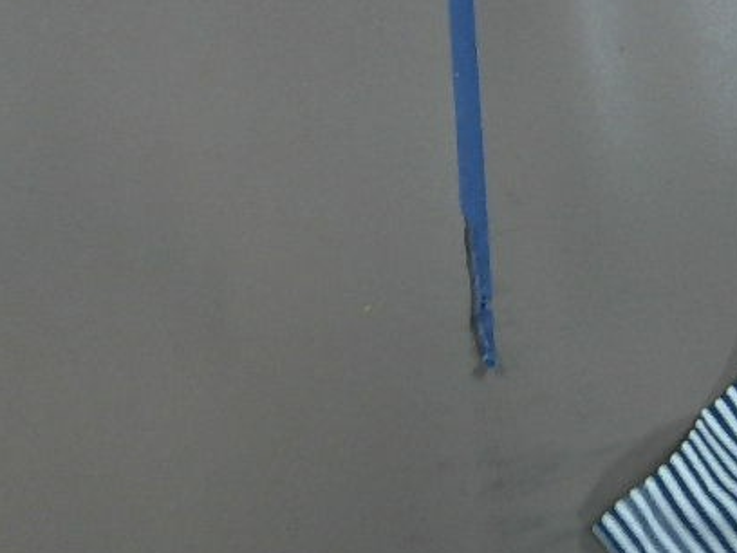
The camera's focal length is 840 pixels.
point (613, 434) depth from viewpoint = 0.301 m
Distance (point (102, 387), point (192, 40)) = 0.129 m
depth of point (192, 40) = 0.311 m
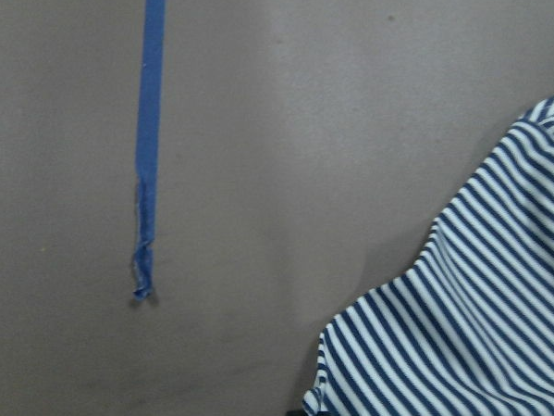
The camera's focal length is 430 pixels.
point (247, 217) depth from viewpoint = 0.192 m
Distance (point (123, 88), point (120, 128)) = 0.021 m
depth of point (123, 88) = 0.206 m
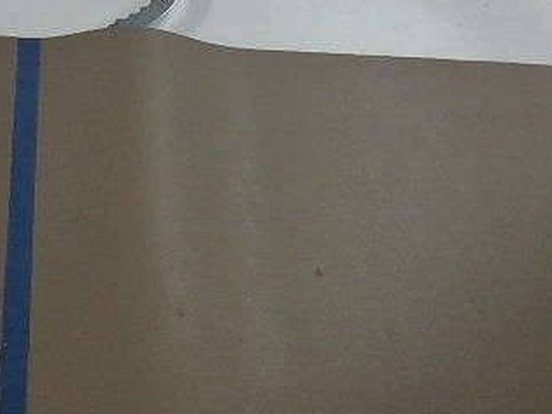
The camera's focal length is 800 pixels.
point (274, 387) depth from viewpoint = 0.311 m
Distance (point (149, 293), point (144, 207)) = 0.038 m
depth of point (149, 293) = 0.316 m
